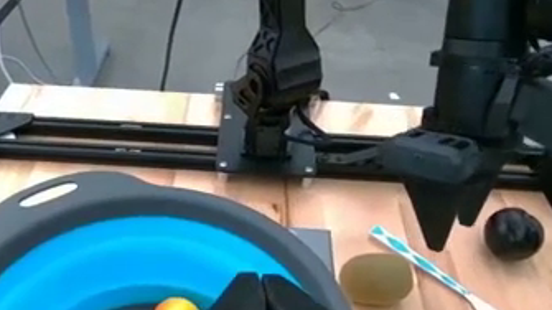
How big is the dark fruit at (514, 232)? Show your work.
Physical span: about 5.5 cm
Endpoints: (514, 208), (514, 259)
Span in pixels = 259 - 208 = 51 px
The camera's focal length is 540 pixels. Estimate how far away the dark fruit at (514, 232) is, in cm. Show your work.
Distance = focal length * physical span / span in pixels = 540 * 5.5 / 51 = 58.2 cm
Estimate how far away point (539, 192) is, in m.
0.676
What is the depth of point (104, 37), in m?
2.742
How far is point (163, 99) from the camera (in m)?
0.802
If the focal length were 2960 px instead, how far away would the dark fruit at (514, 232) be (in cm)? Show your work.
Distance = focal length * physical span / span in pixels = 2960 * 5.5 / 51 = 319.2 cm
